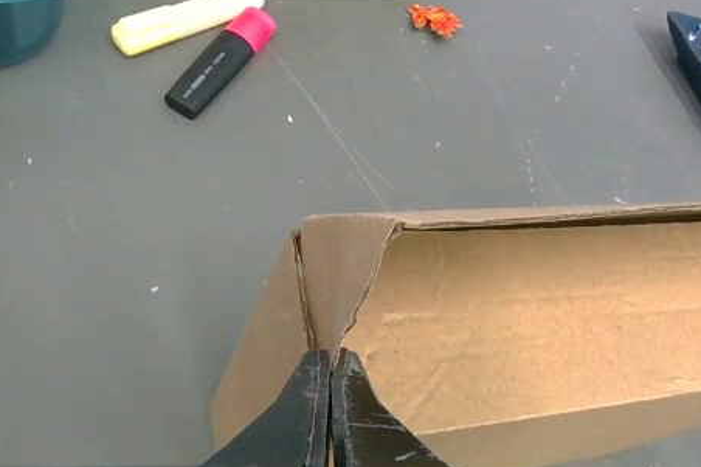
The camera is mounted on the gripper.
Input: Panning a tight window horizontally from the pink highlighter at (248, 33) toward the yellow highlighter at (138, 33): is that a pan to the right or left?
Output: left
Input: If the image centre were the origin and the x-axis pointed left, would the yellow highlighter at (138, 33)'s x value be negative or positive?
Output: positive
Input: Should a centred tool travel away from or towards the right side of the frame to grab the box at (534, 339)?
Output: towards
